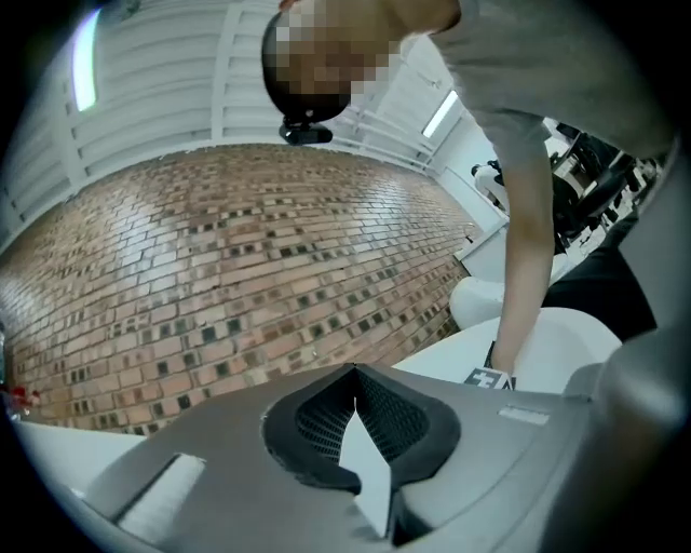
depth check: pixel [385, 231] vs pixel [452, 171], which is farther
Pixel [452, 171] is further away.
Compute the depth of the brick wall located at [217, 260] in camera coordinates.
0.549m or so.
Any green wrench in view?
no
